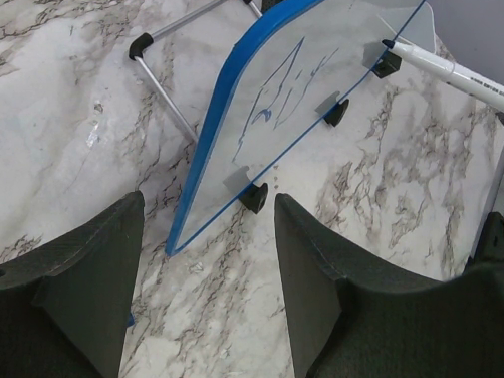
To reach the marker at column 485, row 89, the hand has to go right.
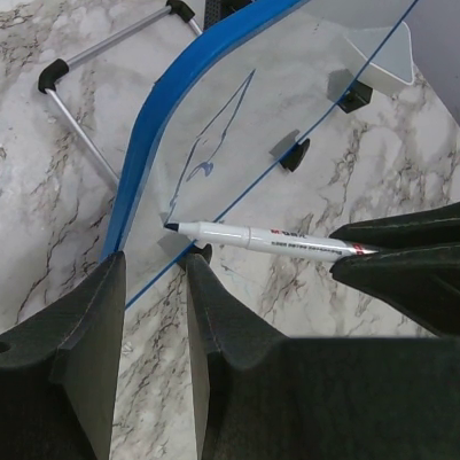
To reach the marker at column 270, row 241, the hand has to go right.
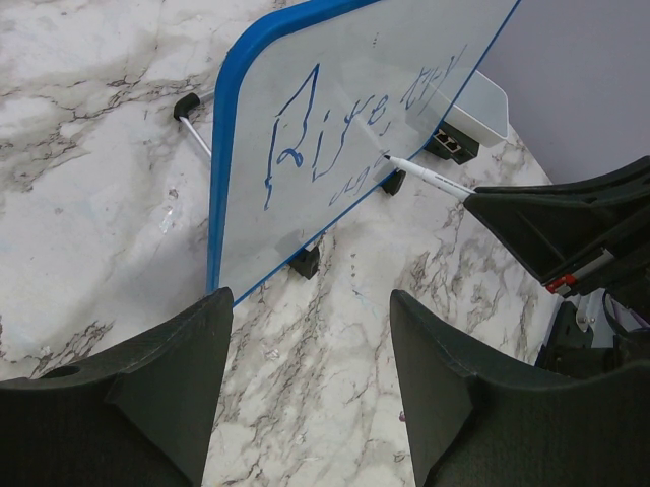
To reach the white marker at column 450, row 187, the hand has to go right.
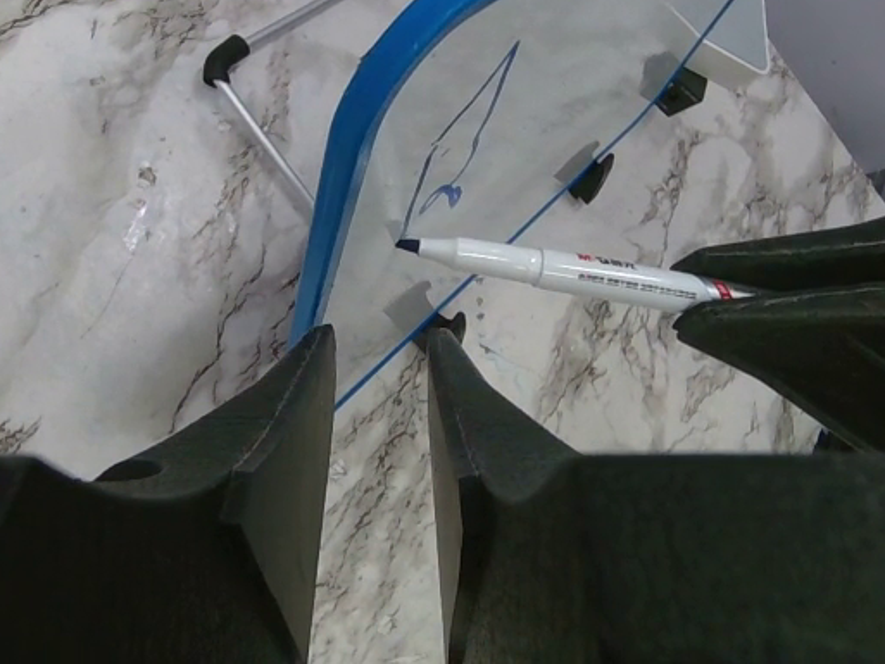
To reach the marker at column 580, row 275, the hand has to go right.
